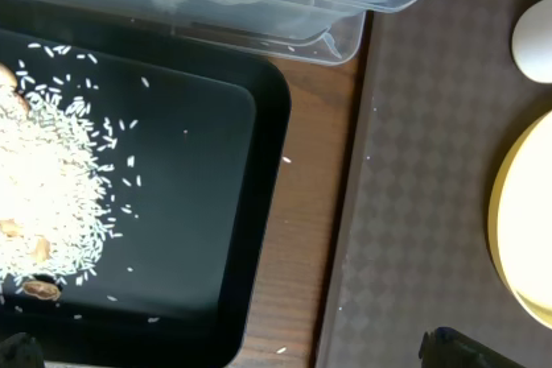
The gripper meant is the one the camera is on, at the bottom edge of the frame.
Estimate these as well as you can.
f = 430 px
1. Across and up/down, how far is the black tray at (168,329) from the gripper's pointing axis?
left 3.9 cm, down 12.6 cm
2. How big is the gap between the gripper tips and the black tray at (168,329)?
19.6 cm
